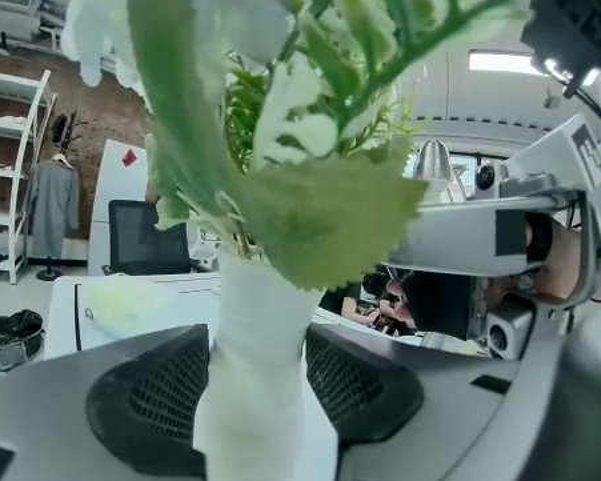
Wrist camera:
<question>Between the point at (139,180) and the point at (141,313), which is at greater depth?</question>
<answer>It's the point at (139,180).</answer>
<question>Quick one: the point at (125,175) nearer the lens than the point at (148,271)? (Y/N)</question>
<answer>N</answer>
<question>What's the z-distance of the point at (103,79) from the camera in centimetres?</question>
<answer>The camera is 125 cm from the point at (103,79).</answer>
